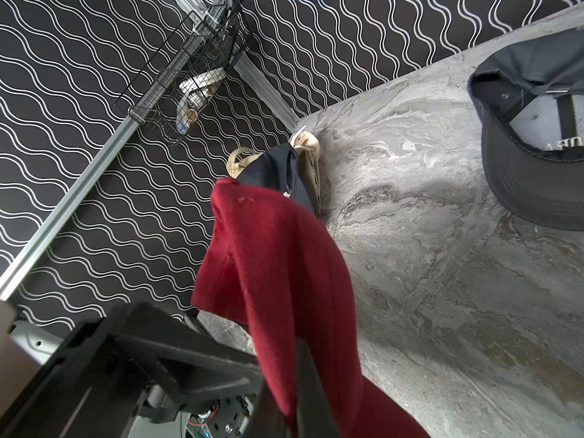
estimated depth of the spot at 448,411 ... 9.9 in
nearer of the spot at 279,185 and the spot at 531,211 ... the spot at 531,211
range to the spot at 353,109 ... 26.3 in
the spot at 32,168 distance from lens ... 20.8 in
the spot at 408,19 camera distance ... 19.9 in
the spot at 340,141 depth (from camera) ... 25.0 in
